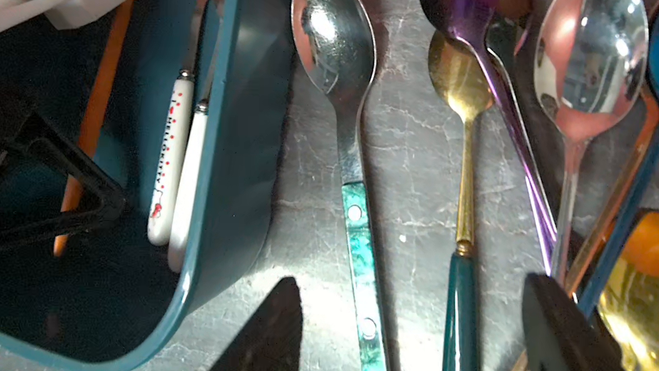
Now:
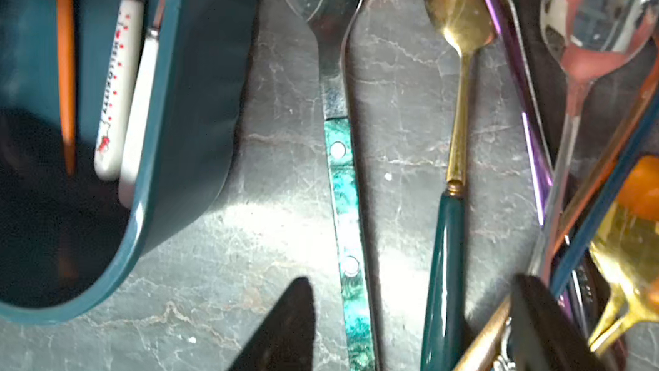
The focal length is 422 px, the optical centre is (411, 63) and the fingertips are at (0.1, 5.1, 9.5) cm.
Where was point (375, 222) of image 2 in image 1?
[391, 284]
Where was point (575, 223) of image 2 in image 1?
[583, 278]
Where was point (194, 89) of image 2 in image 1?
[236, 152]
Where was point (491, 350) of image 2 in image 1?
out of view
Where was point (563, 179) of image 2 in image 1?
[566, 236]
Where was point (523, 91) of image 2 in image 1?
[522, 151]
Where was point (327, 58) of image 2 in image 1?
[344, 127]
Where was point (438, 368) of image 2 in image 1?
out of view
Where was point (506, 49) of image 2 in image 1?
[504, 113]
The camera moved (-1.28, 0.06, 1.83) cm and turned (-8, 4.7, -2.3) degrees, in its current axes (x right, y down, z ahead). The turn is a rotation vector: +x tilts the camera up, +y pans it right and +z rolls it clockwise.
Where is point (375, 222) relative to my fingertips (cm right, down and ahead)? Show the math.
Same point in image 1: (391, 284)
Lens distortion: small
Without the rotation = (391, 284) rotated by (8, -4.7, 2.3) degrees = (351, 213)
Shift in x = 351 - 375 = -24 px
Pixels from centre = 351 - 411 = -60 px
Depth = (focal length * move right - pixels from centre * move ahead) / shift = (422 * (-1.28) - (-60) * 1.83) / (-24) = (-540.16 - (-109.8)) / (-24) = -430.36 / (-24) = 17.9 cm
Right of the camera ~ -1.5 cm
Down from the camera ~ 6.3 cm
Offset = (right, down, depth) - fingertips = (-1.5, 6.3, 17.9) - (0.1, 5.1, 9.5) = (-1.6, 1.2, 8.4) cm
Would closing now pinch that exact spot? no
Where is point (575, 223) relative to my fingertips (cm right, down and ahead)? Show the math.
Same point in image 1: (583, 278)
Lens distortion: small
Without the rotation = (583, 278) rotated by (8, -4.7, 2.3) degrees = (528, 209)
Shift in x = 528 - 575 = -47 px
Pixels from centre = 528 - 411 = 117 px
Depth = (focal length * move right - pixels from centre * move ahead) / shift = (422 * (-1.28) - 117 * 1.83) / (-47) = (-540.16 - 214.11) / (-47) = -754.27 / (-47) = 16.0 cm
Right of the camera ~ 6.2 cm
Down from the camera ~ 5.7 cm
Offset = (right, down, depth) - fingertips = (6.2, 5.7, 16.0) - (0.1, 5.1, 9.5) = (6.1, 0.6, 6.5) cm
Would closing now pinch that exact spot? no
